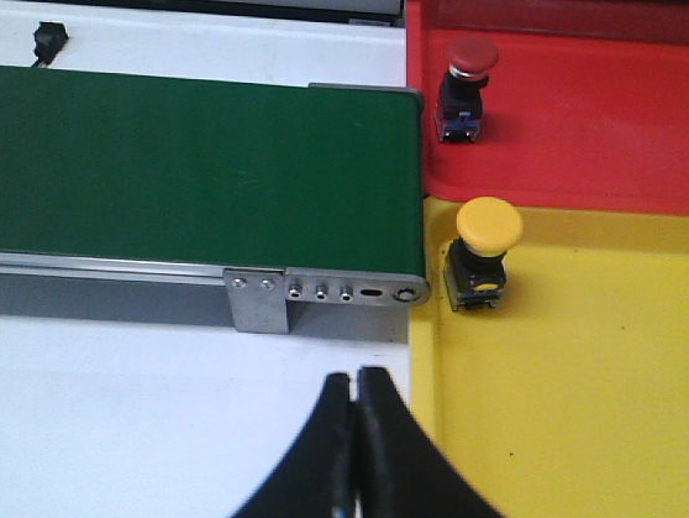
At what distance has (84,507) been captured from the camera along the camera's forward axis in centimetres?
32.3

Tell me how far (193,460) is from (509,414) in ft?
0.59

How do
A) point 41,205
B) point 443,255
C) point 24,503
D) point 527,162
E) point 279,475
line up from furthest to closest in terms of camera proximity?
point 527,162 > point 443,255 > point 41,205 > point 24,503 > point 279,475

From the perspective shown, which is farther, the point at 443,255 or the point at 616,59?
the point at 616,59

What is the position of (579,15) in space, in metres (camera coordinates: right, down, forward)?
(0.211, -0.219, 0.545)

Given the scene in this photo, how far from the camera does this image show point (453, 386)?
36.4 cm

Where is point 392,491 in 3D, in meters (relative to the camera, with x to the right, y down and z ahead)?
(0.006, 0.028, 0.074)

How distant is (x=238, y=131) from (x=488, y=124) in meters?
0.22

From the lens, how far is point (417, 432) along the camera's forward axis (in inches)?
3.49

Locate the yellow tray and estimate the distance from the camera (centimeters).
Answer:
[604, 402], 36.0 centimeters

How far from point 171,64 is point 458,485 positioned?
51.9 cm

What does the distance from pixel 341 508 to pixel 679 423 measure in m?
0.35

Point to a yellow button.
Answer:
[489, 225]

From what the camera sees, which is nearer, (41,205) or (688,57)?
(41,205)

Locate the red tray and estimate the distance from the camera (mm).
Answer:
(629,118), 502 mm

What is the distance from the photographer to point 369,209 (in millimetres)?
355

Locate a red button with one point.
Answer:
[471,58]

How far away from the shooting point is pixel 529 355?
37.7 cm

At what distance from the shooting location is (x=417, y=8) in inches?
21.07

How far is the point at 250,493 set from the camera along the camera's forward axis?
1.080 ft

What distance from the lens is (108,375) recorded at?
36.6cm
